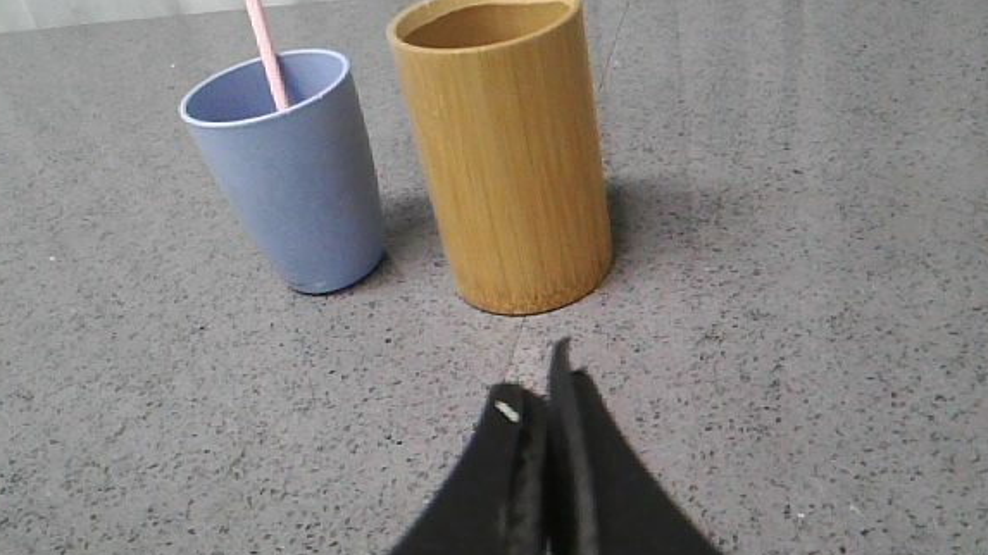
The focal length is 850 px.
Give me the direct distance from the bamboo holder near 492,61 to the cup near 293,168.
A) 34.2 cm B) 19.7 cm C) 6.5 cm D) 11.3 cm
D

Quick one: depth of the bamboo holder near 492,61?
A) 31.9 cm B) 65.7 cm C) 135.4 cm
A

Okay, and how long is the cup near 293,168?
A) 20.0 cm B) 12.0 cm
B

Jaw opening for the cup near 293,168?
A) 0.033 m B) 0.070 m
B

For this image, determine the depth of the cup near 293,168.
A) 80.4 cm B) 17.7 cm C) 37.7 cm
C

